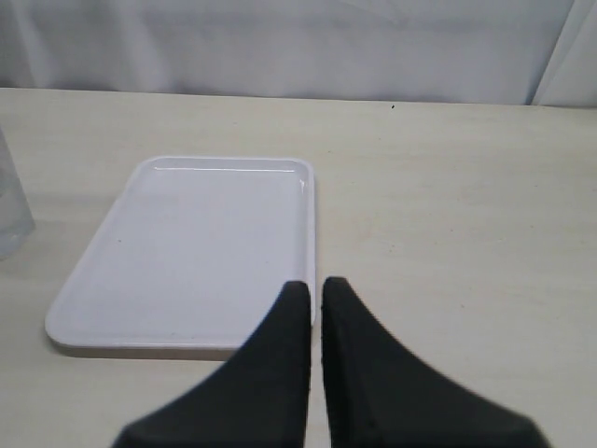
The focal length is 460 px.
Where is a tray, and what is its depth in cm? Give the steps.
Pixel: (191, 256)
Edge pixels: (86, 251), (314, 255)
Apparent size = √((314 − 86)² + (255 − 251)²) = 228 px
Physical size ≈ 20.0 cm
Distance from the camera = focal length × physical size ÷ apparent size = 460 × 20.0 ÷ 228 = 40.4 cm
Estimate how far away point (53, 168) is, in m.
0.533
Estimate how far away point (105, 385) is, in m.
0.310
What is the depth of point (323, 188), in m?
0.516
